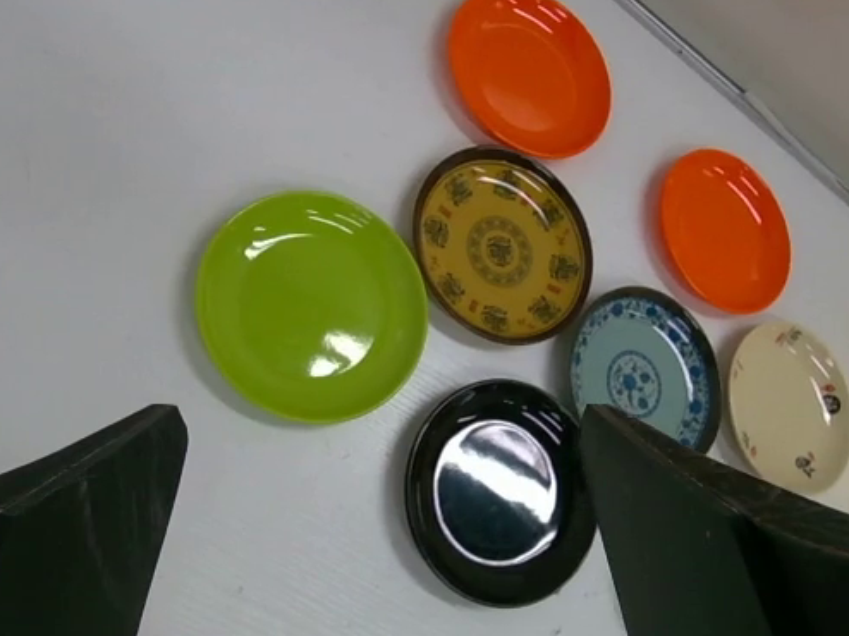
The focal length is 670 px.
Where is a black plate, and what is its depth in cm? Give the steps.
Pixel: (500, 519)
Opposite edges: (476, 384), (517, 606)
Size in pixels = sqrt((517 - 476)^2 + (606 - 384)^2) = 226 px
True size ≈ 14.8 cm
Depth = focal length * true size / size in pixels = 670 * 14.8 / 226 = 43.9 cm
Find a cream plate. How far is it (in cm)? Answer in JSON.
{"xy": [791, 420], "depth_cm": 59.0}
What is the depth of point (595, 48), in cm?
56.0
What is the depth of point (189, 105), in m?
0.432
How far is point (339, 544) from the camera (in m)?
0.418
